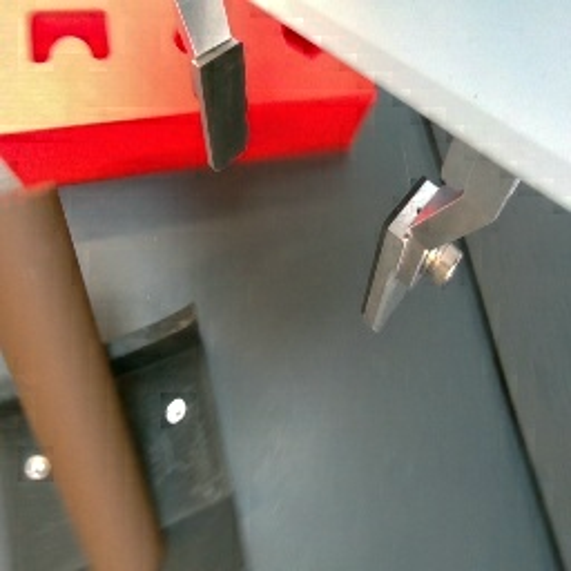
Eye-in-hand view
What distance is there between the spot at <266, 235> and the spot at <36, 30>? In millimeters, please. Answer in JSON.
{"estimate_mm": 163}

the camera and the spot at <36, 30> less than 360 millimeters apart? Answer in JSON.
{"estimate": true}

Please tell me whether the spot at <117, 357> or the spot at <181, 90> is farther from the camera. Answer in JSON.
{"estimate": "spot at <181, 90>"}

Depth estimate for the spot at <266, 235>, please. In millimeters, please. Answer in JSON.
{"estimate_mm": 249}

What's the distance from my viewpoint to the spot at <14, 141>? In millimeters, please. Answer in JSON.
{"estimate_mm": 187}

